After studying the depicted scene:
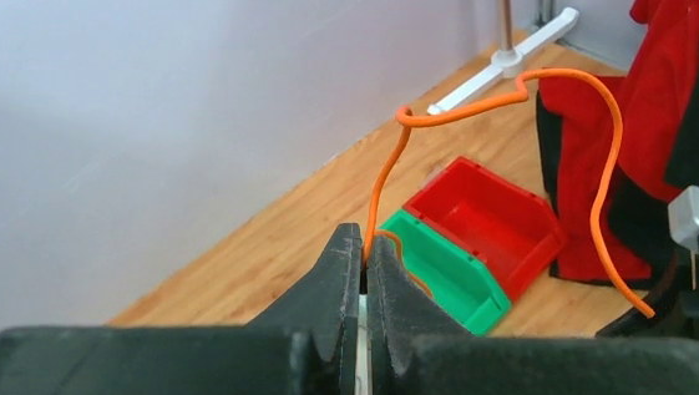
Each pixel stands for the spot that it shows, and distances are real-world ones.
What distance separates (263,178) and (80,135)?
0.919 ft

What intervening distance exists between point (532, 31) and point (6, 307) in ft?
3.23

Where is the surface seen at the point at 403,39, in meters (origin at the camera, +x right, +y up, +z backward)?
(0.089, 0.262, -0.877)

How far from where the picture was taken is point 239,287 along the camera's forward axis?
796 mm

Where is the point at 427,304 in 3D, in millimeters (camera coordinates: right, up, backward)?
(14, -18, -94)

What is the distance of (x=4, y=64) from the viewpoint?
0.56m

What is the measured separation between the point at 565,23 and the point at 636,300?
0.69m

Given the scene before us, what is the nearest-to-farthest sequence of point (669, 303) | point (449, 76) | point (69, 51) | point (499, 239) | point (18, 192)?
1. point (669, 303)
2. point (69, 51)
3. point (18, 192)
4. point (499, 239)
5. point (449, 76)

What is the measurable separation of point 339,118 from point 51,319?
50.9 centimetres

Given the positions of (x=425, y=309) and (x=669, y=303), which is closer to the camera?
(x=425, y=309)

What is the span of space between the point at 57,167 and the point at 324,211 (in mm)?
374

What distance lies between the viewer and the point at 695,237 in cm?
34.8

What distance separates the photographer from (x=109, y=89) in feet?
2.09

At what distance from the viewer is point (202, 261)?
844 mm

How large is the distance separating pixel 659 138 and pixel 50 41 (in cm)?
62.3

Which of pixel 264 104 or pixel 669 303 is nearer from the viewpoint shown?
pixel 669 303

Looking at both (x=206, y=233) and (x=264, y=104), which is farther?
(x=206, y=233)

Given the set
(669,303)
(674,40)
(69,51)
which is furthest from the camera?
(69,51)

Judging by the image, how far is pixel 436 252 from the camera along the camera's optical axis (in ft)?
2.27

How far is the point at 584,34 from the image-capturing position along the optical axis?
1.01 m

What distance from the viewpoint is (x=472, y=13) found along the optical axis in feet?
3.10

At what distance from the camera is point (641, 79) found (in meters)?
0.50

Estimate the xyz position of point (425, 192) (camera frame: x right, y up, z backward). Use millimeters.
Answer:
(103, 7, -722)
